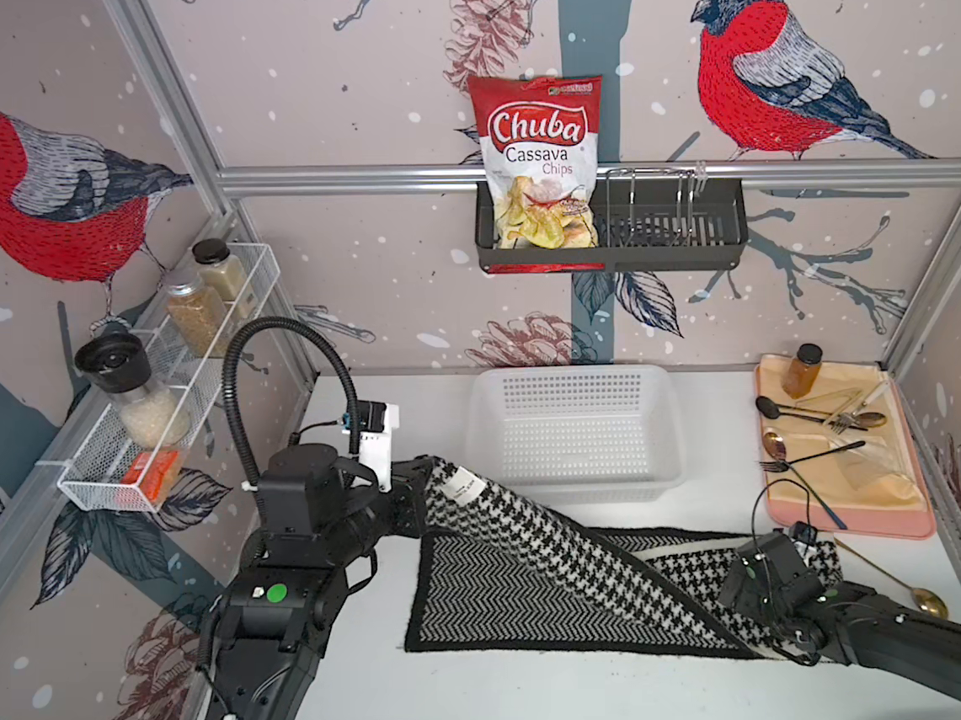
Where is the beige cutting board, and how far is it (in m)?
(847, 440), 1.111 m
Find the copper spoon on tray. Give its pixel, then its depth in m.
(772, 443), 1.081 m
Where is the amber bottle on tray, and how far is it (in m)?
(800, 376), 1.146 m
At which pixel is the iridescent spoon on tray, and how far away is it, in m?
(865, 417), 1.131 m
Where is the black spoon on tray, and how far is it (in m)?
(766, 407), 1.150 m
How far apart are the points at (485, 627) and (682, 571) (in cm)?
30.8
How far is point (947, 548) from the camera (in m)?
0.982
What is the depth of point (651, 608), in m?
0.872
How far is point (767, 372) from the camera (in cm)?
120.6
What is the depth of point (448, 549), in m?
0.973
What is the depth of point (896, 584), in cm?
93.2
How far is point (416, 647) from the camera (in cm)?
87.9
